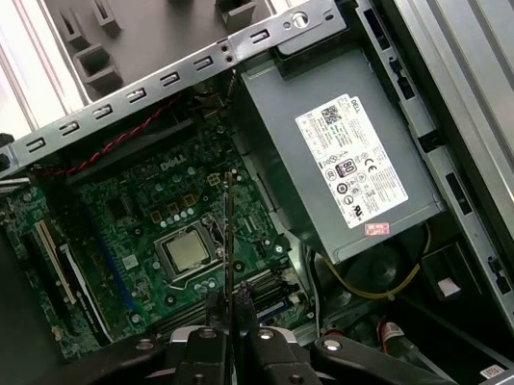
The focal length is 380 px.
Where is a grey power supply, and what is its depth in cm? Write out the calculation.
Location: (344, 173)
Endpoints: (296, 75), (378, 243)
Size in pixels = sqrt((378 - 296)^2 + (243 - 75)^2) = 187 px
Real size ≈ 11.7 cm
Distance = focal length * real size / size in pixels = 380 * 11.7 / 187 = 23.8 cm
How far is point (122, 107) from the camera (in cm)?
22.4
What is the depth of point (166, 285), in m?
0.374
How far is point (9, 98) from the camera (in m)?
0.393
